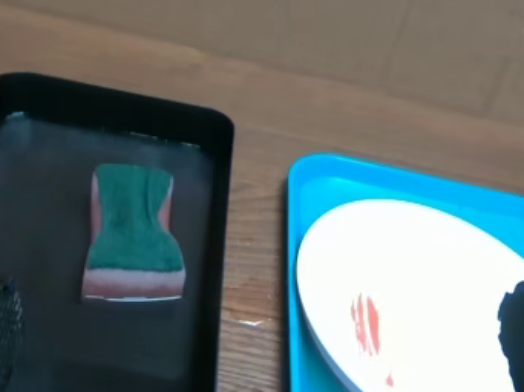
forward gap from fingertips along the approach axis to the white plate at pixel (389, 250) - 21.5 centimeters
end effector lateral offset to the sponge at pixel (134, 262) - left: 7.2 centimeters
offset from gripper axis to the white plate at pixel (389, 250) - right: 9.0 centimeters; down: 16.6 centimeters
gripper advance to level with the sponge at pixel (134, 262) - 14.2 centimeters
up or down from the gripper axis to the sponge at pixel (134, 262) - down
